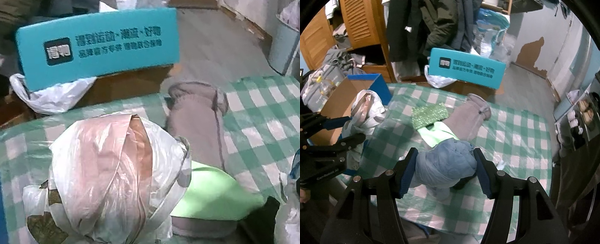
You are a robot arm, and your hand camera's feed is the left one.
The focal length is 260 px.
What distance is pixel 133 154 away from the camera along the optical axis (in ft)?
0.34

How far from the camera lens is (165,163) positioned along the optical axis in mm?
115

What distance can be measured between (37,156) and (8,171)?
0.04 meters

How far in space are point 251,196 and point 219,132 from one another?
94 millimetres

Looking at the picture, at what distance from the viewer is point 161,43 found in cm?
56.8

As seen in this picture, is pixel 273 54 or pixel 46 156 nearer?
pixel 46 156

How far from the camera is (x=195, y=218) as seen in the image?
0.909 feet

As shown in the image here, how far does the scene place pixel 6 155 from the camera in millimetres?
306

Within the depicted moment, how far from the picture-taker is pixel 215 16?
170.0 centimetres

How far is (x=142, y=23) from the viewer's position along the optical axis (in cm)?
52.7

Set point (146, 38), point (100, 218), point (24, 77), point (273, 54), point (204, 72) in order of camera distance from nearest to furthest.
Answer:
point (100, 218) < point (24, 77) < point (146, 38) < point (204, 72) < point (273, 54)

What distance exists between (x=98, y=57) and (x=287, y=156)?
395 millimetres

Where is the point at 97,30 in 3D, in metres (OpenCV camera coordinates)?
(-0.093, -0.186, 0.488)

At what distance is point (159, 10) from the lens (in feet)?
1.75

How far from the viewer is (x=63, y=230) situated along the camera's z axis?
0.09 metres

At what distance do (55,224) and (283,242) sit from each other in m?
0.12

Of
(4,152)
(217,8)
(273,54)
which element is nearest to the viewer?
(4,152)

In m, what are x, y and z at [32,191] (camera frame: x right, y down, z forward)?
(-0.052, 0.030, 0.102)

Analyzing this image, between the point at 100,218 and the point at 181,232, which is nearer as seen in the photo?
the point at 100,218

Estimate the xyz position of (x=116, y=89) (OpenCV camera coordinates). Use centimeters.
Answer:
(-7.4, -7.6, 59.4)

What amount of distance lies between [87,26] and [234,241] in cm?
43.9

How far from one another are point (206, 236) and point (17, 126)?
0.29 m

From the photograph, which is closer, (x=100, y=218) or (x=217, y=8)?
(x=100, y=218)
